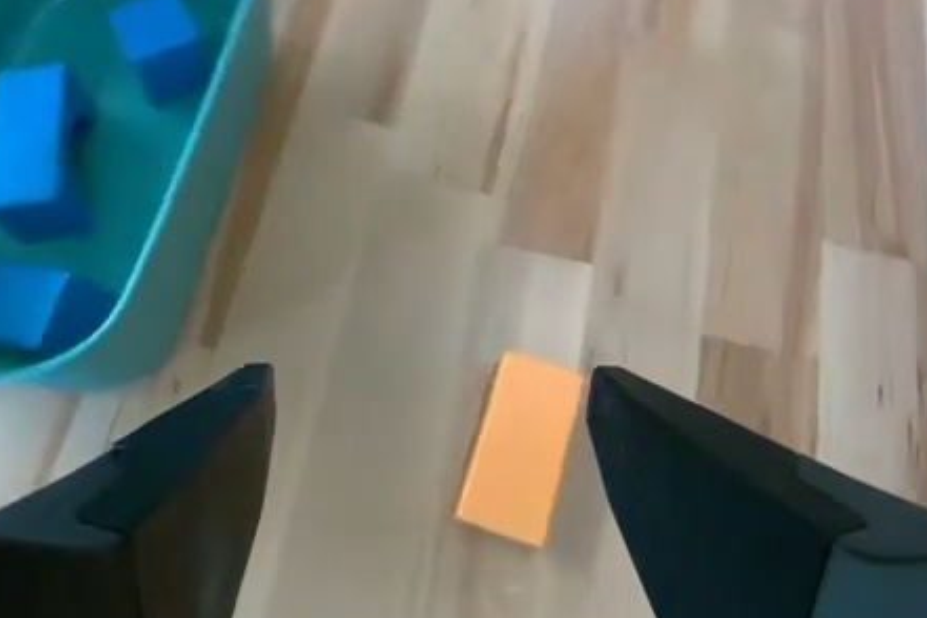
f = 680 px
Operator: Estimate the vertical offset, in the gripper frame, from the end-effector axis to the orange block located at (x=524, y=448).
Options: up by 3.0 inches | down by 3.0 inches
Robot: down by 3.0 inches
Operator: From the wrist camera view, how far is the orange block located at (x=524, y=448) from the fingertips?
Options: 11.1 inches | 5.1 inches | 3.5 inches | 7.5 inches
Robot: 5.1 inches
